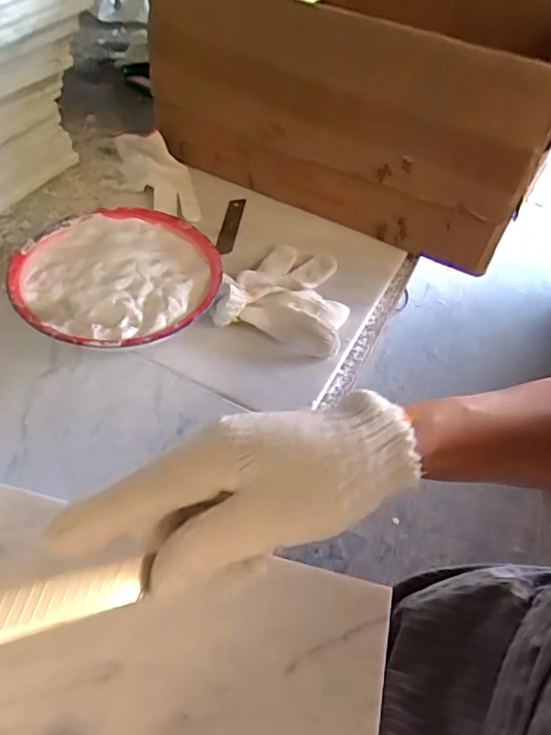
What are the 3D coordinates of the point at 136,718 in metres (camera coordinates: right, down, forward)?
(-0.062, 0.157, 0.252)

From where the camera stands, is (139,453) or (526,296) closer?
(139,453)

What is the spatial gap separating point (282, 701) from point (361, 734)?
0.126 feet

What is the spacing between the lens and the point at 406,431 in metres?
0.253

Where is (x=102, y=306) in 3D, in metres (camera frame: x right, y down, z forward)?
(-0.138, -0.049, 0.448)

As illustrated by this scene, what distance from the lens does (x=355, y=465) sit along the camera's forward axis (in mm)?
242

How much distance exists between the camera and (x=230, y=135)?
0.584 metres

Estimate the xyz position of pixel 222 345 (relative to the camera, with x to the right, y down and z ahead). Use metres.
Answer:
(-0.046, -0.019, 0.482)

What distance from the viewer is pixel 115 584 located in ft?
0.782

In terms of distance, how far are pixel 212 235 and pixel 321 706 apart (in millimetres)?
445

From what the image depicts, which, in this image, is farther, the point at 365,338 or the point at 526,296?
the point at 526,296

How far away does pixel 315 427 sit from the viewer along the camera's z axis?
249 millimetres

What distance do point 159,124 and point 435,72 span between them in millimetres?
325

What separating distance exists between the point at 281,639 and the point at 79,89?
805mm

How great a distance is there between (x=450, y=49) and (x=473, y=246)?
0.586 feet

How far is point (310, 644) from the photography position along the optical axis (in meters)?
0.279

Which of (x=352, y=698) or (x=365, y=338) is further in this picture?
(x=365, y=338)

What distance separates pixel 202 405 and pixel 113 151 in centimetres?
40.5

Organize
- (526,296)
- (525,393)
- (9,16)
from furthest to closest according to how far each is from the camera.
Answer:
(526,296)
(9,16)
(525,393)

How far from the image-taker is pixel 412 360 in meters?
1.674

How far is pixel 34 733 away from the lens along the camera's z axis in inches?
9.61

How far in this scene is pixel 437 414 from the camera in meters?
0.275

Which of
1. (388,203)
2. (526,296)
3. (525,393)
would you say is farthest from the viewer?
(526,296)
